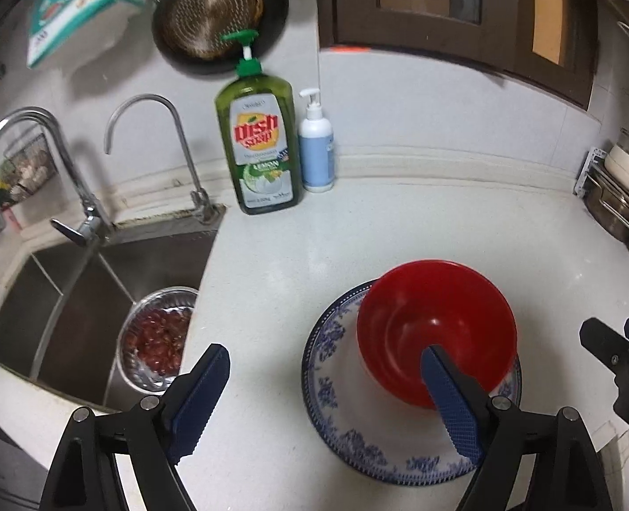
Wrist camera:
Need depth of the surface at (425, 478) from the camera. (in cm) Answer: Around 14.4 centimeters
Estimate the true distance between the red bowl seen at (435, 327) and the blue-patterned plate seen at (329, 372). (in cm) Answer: Around 10.1 centimeters
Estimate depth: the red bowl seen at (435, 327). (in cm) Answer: Around 21.3 centimeters
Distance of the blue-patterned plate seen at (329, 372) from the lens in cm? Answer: Around 22.6 centimeters
